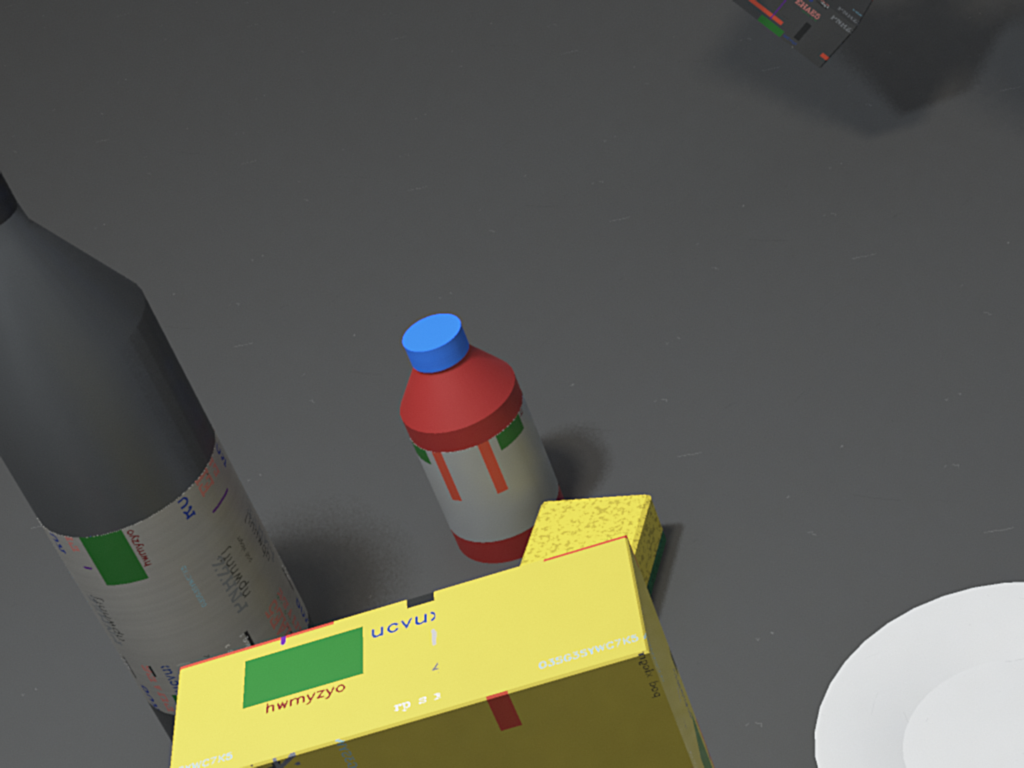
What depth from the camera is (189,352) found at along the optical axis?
127.6 cm

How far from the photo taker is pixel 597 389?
110.1 centimetres

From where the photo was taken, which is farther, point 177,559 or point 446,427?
point 446,427

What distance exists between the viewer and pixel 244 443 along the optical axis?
1170mm

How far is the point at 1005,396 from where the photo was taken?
3.233 ft

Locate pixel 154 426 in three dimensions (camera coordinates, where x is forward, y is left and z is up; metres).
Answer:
(0.846, 0.154, -0.018)

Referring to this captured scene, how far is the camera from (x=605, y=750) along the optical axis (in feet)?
2.109

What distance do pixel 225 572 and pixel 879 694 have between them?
0.295m

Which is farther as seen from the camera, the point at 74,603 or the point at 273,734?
the point at 74,603

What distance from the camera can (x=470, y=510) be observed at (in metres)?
0.988

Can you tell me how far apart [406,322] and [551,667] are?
61.2 cm

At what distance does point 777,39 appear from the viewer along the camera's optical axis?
1361 millimetres

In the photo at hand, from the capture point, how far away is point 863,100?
4.131 ft

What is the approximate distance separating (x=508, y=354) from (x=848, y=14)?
276mm

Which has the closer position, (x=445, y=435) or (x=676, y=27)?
(x=445, y=435)

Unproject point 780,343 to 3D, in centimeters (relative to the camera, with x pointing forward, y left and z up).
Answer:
(108.1, -14.7, 2.2)

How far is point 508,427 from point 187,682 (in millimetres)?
320
